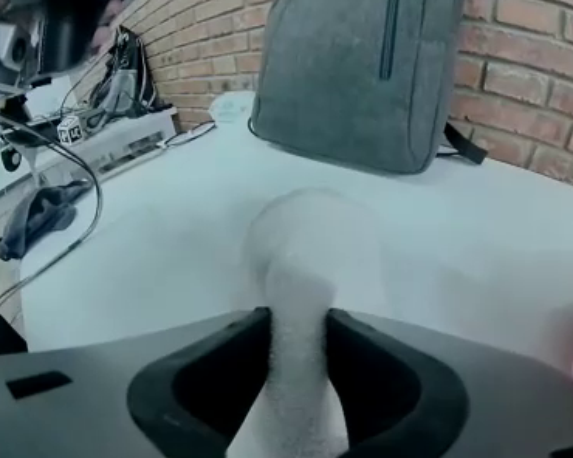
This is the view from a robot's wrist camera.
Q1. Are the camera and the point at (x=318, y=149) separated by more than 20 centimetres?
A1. Yes.

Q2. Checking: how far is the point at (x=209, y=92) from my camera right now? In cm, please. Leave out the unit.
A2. 70.2

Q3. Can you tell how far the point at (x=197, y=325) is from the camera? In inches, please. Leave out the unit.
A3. 6.6

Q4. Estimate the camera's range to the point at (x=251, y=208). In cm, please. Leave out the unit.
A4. 27.2

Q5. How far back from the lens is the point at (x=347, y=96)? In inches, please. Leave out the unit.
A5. 9.7

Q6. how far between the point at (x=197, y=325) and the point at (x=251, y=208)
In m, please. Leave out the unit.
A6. 0.145

